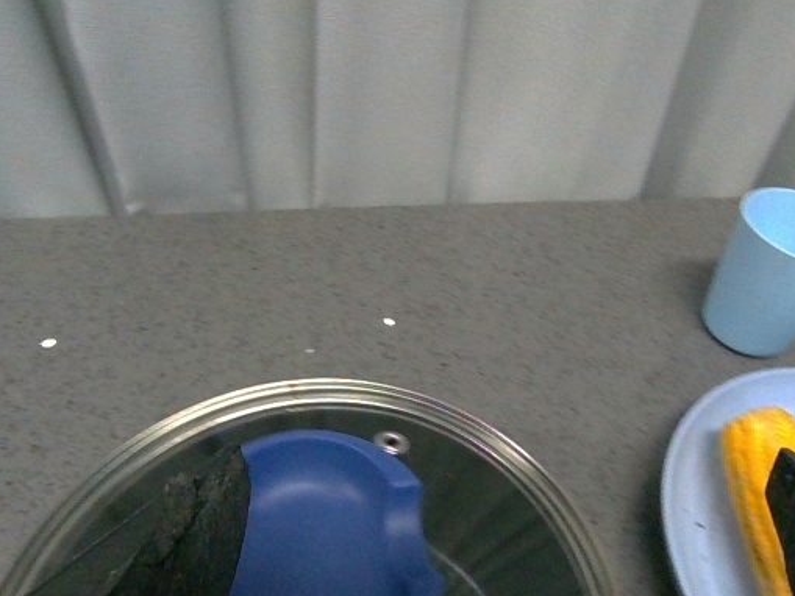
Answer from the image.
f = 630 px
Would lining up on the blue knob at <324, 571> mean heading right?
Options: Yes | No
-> No
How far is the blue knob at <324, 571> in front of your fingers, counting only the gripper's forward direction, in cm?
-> 1.4 cm.
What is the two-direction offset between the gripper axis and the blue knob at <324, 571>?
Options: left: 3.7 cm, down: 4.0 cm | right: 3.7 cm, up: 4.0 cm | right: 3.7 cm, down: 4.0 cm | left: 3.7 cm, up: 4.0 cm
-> left: 3.7 cm, down: 4.0 cm
